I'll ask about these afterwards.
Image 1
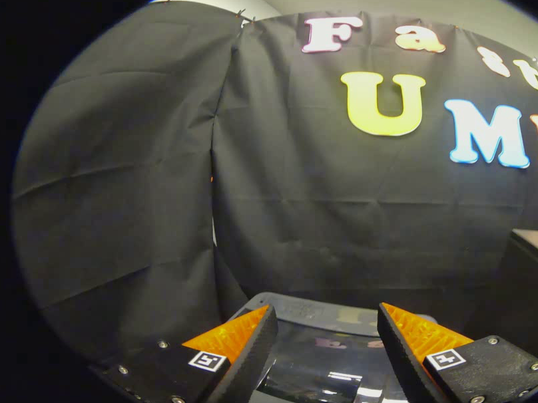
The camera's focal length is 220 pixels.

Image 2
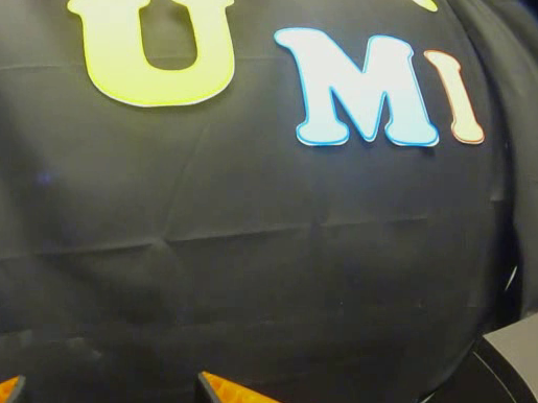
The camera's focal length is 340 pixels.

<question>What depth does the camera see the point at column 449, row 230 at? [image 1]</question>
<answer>Maybe 566 millimetres.</answer>
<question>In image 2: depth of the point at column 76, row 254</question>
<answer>About 485 millimetres from the camera.</answer>
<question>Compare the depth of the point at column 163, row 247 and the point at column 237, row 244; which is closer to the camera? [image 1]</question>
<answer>The point at column 163, row 247 is closer.</answer>
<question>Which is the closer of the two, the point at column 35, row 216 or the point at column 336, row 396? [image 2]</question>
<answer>The point at column 35, row 216 is in front.</answer>
